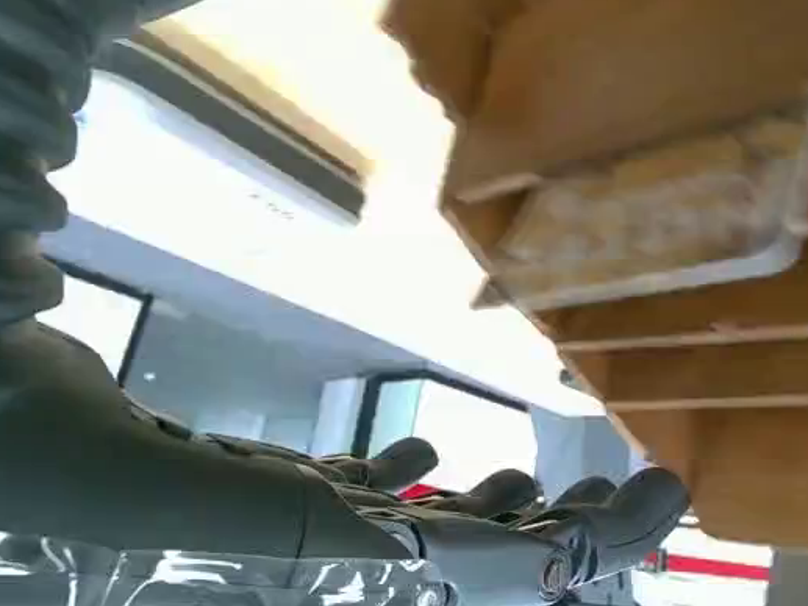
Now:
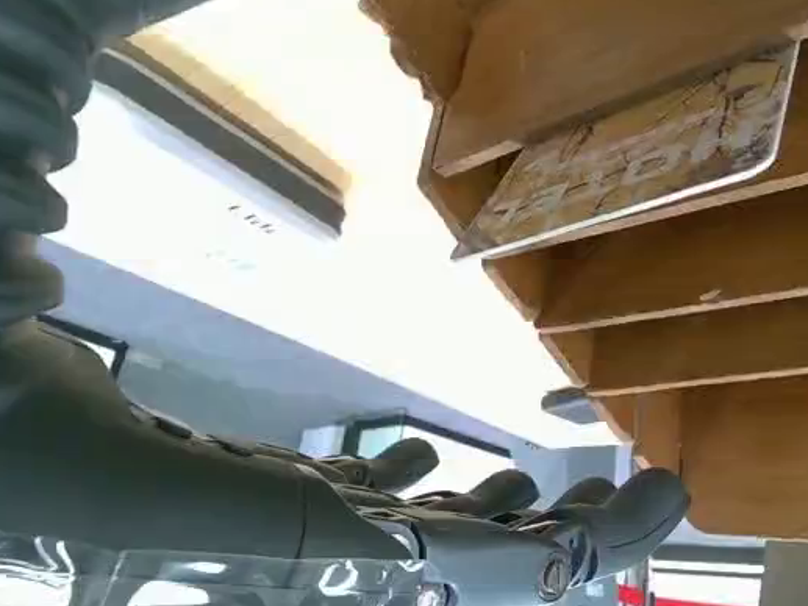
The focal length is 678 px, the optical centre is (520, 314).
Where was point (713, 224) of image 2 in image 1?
hidden
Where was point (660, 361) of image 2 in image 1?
[674, 379]
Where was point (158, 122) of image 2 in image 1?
[180, 114]
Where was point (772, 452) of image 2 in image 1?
[783, 464]
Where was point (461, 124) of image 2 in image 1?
[482, 148]
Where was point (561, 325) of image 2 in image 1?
[578, 342]
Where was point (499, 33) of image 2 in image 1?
[521, 52]
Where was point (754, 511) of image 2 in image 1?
[762, 521]
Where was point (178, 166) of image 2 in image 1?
[200, 156]
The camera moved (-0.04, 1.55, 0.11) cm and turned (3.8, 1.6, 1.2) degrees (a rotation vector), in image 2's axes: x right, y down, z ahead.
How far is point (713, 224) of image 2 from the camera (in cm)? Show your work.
Same point in image 1: hidden, so can't triangulate
Depth by eye ≈ 15.6 cm
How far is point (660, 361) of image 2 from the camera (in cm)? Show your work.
Same point in image 1: (674, 379)
Lens distortion: small
With the camera's turn undone = (674, 379) rotated by (-3.8, -1.6, -1.2) degrees = (657, 421)
Parallax in y = 421 - 361 = 60 px
Pixels from centre = 421 - 314 = 107 px
Depth = (focal length · move down - pixels from centre · move ahead) / parallax = (678 · 1.55 - 107 · 0.11) / 60 = (1050.9 - 11.77) / 60 = 1039.13 / 60 = 17.3 cm
